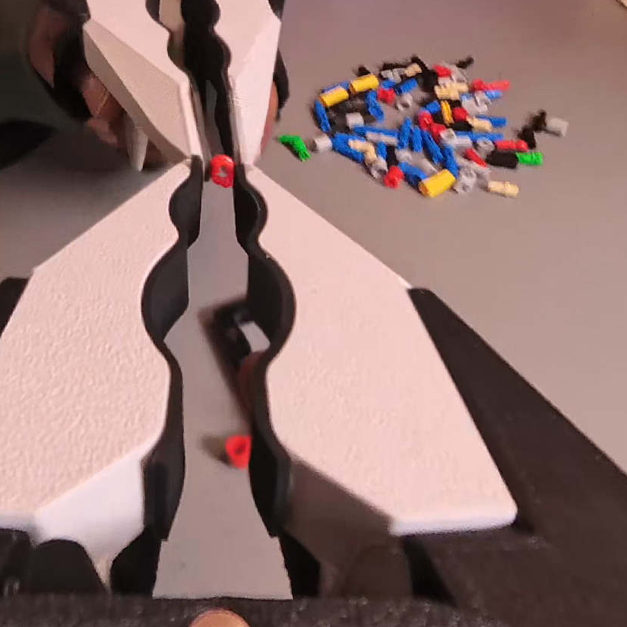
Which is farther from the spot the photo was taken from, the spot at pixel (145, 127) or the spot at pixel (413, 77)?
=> The spot at pixel (413, 77)
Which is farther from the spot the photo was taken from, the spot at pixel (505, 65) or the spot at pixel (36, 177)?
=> The spot at pixel (505, 65)
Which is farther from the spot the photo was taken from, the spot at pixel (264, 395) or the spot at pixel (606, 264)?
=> The spot at pixel (606, 264)
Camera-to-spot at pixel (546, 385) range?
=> 9.5 in
